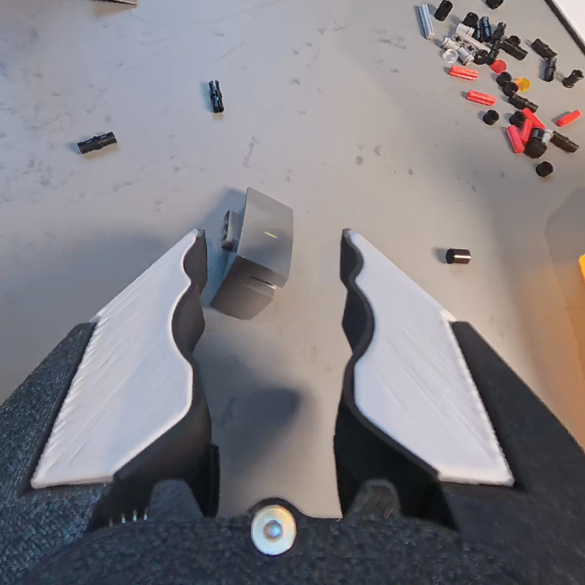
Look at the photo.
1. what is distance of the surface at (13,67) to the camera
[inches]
6.8in
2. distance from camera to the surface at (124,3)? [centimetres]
19.5cm
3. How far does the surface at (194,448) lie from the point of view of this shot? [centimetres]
7.4cm
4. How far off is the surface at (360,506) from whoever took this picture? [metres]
0.060m
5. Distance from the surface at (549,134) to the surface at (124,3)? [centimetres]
23.9cm
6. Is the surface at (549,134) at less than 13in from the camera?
yes
